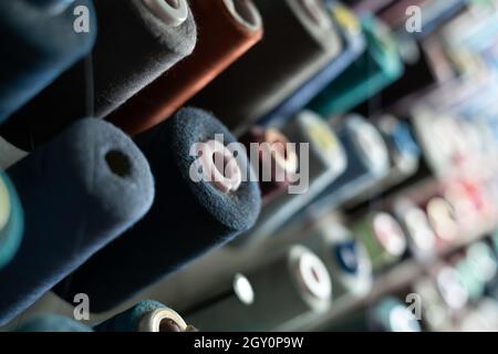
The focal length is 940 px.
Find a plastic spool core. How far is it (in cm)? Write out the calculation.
Pixel: (220, 166)
Edge pixels: (206, 143), (235, 190)
Span in the image = √((235 - 206)² + (190 - 143)²) = 55 px
True span ≈ 2.4 cm
Distance = focal length · true span / span in the image = 940 · 2.4 / 55 = 41.0 cm
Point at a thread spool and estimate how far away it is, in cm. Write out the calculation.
Pixel: (173, 206)
Edge pixels: (93, 310), (232, 137)
Span in the image = √((232 - 93)² + (310 - 137)²) = 222 px
True span ≈ 9.4 cm
Distance = focal length · true span / span in the image = 940 · 9.4 / 222 = 39.8 cm
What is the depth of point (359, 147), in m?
0.585
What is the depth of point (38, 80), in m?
0.352
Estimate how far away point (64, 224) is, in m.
0.348
